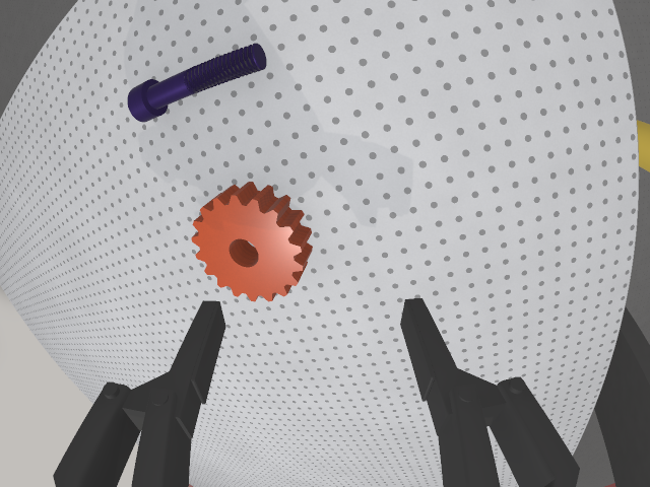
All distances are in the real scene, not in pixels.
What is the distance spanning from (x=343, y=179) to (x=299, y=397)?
0.566ft

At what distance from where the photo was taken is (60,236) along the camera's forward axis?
209 mm

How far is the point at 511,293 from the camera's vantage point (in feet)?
0.483

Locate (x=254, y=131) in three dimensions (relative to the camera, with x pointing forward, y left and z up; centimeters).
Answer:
(13.6, 3.1, 4.9)

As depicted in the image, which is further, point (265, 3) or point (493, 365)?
point (493, 365)

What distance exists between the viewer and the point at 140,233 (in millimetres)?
183

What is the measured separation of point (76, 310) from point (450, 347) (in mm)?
335

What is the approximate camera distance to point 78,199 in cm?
18.3

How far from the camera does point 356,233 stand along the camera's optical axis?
15.0cm

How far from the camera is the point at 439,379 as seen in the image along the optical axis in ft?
0.248

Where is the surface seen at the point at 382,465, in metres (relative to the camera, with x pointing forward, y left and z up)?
(0.269, -0.056, -0.220)

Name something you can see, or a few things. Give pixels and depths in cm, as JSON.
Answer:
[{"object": "gear", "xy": [261, 229], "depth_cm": 13.9}, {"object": "bolt", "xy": [193, 81], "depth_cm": 11.5}]

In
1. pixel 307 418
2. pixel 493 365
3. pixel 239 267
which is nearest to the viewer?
pixel 239 267

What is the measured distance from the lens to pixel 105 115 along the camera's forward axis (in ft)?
0.481

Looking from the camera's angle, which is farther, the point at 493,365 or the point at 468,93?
the point at 493,365

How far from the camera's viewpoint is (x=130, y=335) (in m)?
0.248

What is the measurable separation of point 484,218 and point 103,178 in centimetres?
21.4

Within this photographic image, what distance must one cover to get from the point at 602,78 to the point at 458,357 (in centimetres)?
16.6
